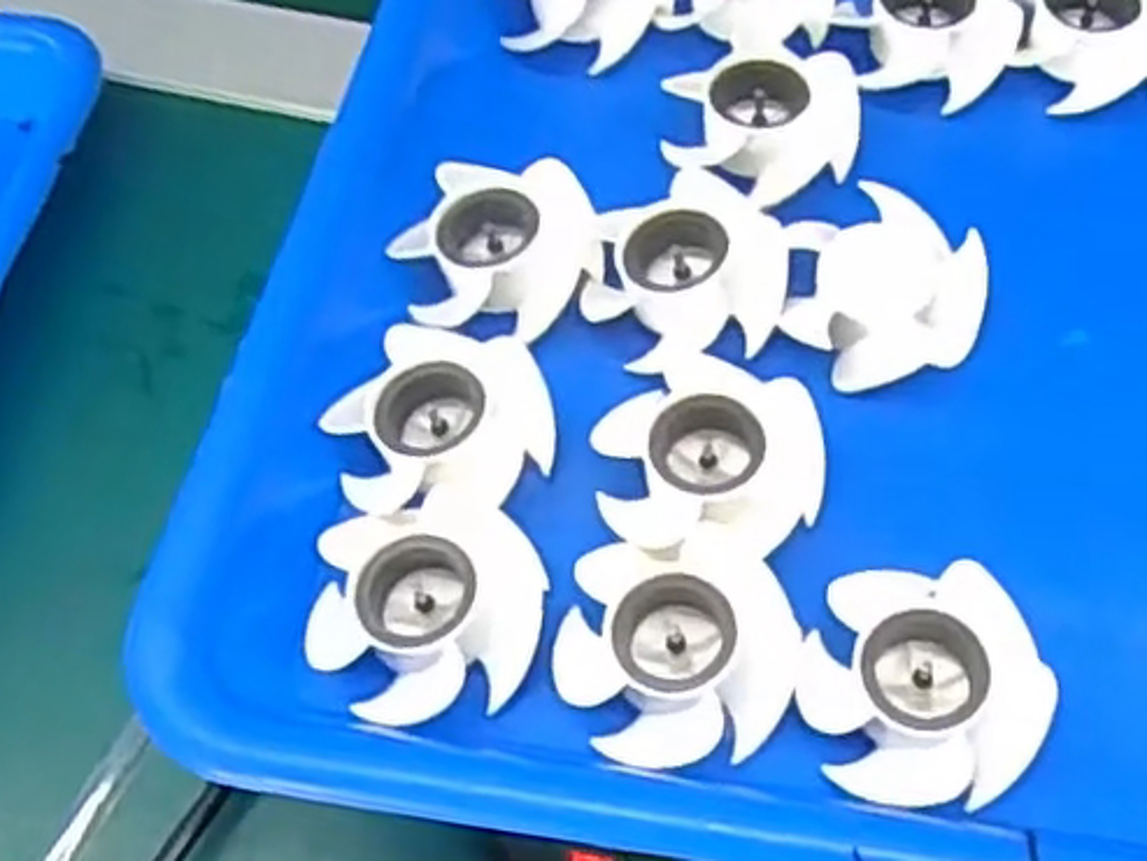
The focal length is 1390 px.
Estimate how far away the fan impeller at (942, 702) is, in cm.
25.2
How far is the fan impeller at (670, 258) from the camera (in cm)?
29.5
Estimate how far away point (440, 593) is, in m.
0.257
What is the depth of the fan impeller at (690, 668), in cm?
25.6
